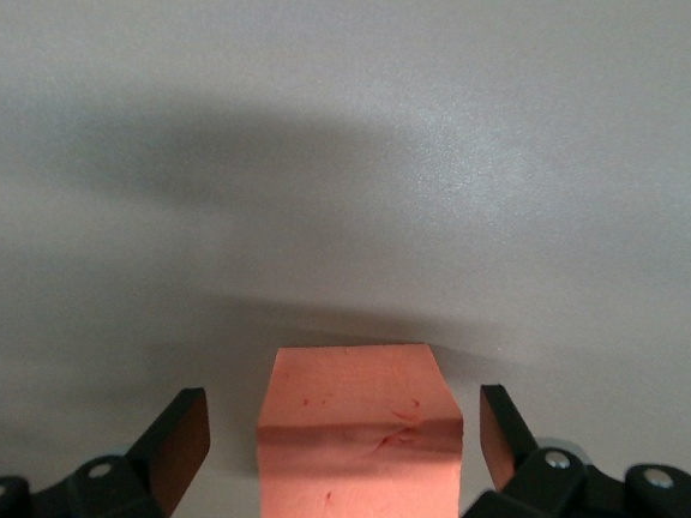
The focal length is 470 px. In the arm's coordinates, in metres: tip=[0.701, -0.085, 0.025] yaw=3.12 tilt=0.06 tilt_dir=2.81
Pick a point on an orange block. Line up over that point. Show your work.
Orange block: pixel (361, 431)
Going straight down, the gripper lands at: (345, 400)
Offset right in the picture ≈ 0.005 m
Offset up in the picture ≈ 0.006 m, after correcting for the viewing angle (in raw pixels, the point is below the landing spot)
Picture right, in the arm's axes = (cos(yaw), sin(yaw)) = (cos(3.12), sin(3.12)) = (-1.000, 0.022)
Picture up, in the arm's axes = (-sin(yaw), cos(yaw)) = (-0.022, -1.000)
Move = offset right · picture right + offset up · picture up = 0.005 · (-1.000, 0.022) + 0.006 · (-0.022, -1.000) = (-0.005, -0.006) m
Target = tip + move = (0.701, -0.085) + (-0.005, -0.006) = (0.696, -0.091) m
Distance to move = √((-0.005)² + (-0.006)²) = 0.008 m
Lined up before moving (within 0.02 m)? 0.008 < 0.02, so yes
